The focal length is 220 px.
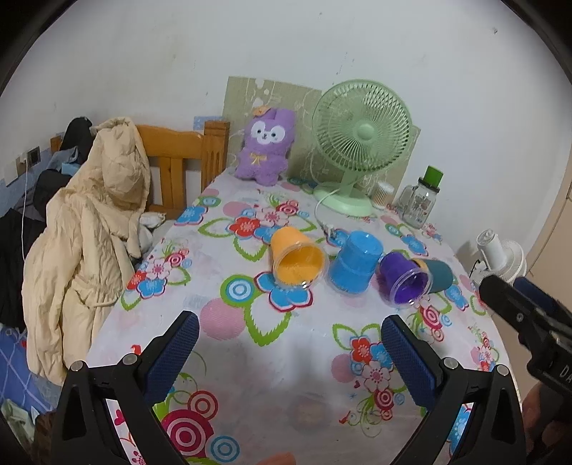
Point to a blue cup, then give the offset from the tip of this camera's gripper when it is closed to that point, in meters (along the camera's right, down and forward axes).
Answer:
(354,262), offset (0.090, -0.018, 0.157)

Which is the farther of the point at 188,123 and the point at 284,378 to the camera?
the point at 188,123

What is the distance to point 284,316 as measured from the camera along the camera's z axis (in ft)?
0.882

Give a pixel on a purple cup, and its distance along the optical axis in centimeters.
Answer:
(404, 278), 28.1 centimeters

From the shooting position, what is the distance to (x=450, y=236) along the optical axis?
737 mm

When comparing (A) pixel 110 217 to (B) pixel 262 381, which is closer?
(B) pixel 262 381

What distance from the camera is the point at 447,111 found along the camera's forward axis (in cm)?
45.9

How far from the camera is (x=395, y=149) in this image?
39.5 cm

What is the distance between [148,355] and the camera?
0.066 metres

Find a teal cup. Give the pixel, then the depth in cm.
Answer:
(440, 274), 32.9 cm

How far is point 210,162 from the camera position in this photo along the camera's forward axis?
585 mm

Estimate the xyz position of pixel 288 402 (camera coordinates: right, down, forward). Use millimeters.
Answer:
(0, 153, 183)

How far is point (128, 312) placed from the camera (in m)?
0.211

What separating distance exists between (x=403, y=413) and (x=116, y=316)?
0.366 m

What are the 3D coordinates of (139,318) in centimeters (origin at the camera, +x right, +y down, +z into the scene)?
(-17.9, 8.3, 21.0)

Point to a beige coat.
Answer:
(93, 229)

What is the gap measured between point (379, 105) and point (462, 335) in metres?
0.466

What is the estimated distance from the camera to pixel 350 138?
386 mm

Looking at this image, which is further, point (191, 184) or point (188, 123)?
point (191, 184)

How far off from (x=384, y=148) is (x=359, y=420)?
18.38 inches

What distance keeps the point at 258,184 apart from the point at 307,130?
0.218m

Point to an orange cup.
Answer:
(296, 257)
